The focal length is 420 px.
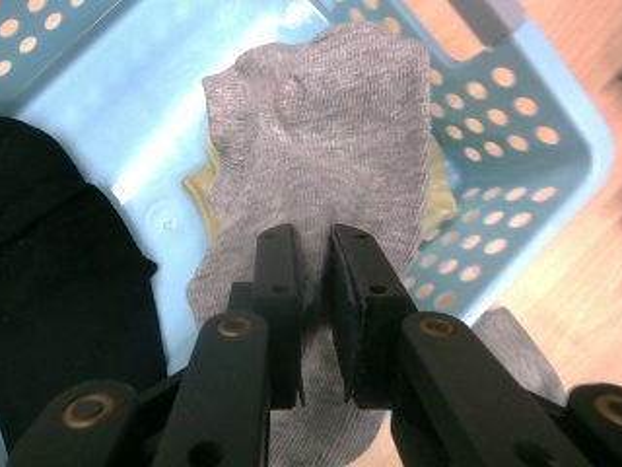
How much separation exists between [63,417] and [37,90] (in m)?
0.193

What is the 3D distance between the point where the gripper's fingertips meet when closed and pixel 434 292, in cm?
9.0

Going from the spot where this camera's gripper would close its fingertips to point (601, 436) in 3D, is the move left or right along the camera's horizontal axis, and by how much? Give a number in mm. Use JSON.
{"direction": "right", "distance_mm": 35}

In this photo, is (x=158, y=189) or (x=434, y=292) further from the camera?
(x=158, y=189)

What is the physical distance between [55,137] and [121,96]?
0.123 feet

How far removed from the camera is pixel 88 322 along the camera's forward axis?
192 mm

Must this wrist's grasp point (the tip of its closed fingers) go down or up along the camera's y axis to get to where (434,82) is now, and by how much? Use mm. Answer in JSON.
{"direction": "up", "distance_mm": 77}

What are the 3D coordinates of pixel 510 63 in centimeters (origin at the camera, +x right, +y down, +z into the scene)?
(7.5, -6.4, 16.6)

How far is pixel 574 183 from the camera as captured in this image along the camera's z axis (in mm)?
172

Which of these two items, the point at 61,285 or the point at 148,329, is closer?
the point at 61,285

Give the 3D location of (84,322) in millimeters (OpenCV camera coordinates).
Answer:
(-108, 42, 191)

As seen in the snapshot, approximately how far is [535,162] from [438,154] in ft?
0.149

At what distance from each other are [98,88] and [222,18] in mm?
71

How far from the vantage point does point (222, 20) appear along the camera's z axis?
208 mm

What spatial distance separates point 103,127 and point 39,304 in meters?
0.089

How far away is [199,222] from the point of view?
0.694 feet

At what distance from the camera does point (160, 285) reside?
0.209 m

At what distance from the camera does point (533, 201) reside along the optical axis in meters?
0.181

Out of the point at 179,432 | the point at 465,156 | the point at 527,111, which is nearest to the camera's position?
the point at 179,432

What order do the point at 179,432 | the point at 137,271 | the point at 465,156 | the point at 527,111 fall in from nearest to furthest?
the point at 179,432 → the point at 527,111 → the point at 137,271 → the point at 465,156

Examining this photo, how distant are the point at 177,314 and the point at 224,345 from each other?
15.9cm

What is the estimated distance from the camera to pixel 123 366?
20.0cm

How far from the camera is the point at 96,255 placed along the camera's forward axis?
7.37 inches

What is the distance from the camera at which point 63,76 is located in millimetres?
191

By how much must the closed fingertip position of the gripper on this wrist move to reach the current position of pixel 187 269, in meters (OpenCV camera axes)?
(-0.063, 0.012, 0.099)

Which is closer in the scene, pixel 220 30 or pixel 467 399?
pixel 467 399

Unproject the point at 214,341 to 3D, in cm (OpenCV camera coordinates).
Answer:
(-1.5, 1.7, 6.5)
